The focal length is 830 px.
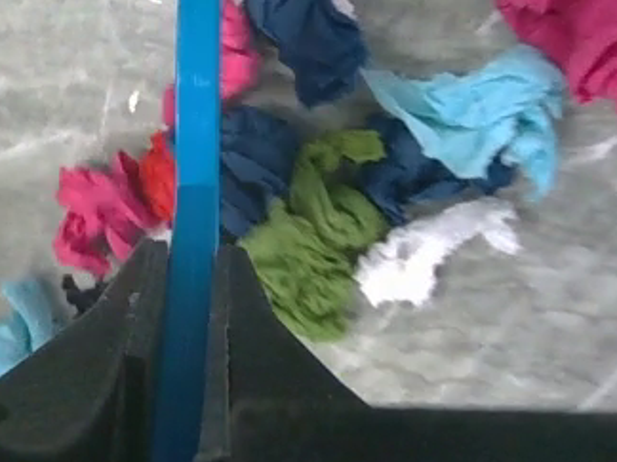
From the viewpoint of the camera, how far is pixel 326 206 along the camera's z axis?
278 millimetres

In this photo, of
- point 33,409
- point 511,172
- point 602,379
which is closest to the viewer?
point 33,409

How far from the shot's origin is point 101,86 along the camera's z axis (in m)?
0.306

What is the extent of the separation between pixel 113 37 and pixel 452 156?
132 millimetres

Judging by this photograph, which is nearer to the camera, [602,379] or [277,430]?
[277,430]

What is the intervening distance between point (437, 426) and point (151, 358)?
61 millimetres

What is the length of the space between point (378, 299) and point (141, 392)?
0.763 feet

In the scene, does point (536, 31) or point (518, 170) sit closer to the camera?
point (536, 31)

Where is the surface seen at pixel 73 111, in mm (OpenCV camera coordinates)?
(-91, -46, 310)

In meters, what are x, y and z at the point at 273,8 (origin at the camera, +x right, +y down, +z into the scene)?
(-0.012, -0.072, 0.262)

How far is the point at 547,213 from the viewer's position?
299mm

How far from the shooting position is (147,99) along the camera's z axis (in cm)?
30.5

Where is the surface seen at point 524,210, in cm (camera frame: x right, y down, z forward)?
(7.5, -0.8, 30.0)

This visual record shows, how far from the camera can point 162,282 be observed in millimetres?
117

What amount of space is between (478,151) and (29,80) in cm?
17.0

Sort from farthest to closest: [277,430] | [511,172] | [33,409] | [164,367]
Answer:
[511,172], [164,367], [33,409], [277,430]

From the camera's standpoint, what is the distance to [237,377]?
0.086 meters

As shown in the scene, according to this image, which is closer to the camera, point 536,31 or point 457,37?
point 536,31

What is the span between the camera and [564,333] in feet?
1.020

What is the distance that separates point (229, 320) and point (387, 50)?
0.671ft

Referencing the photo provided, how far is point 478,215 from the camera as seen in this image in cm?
30.0

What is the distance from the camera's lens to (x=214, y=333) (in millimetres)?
100

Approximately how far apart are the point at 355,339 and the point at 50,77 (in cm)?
15.4
